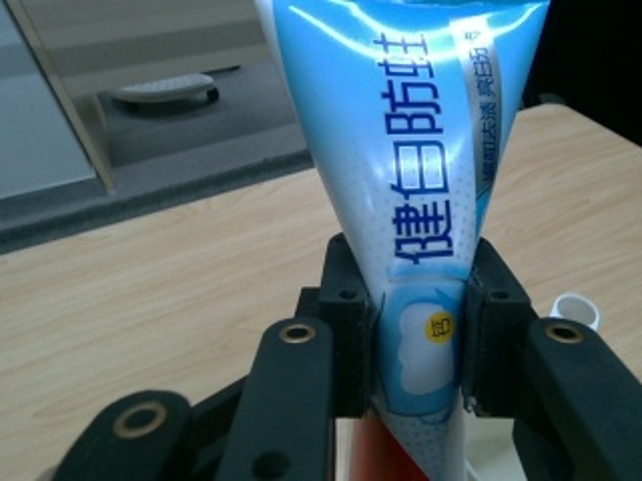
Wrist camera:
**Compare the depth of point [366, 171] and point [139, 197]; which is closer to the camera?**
point [366, 171]

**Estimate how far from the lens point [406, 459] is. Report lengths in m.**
0.089 metres

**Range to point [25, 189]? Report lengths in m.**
1.464 metres

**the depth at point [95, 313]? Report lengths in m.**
0.367 metres

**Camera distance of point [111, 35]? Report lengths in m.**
1.292 metres

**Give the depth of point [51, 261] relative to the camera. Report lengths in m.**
0.418 metres

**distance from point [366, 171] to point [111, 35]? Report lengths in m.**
1.467 metres

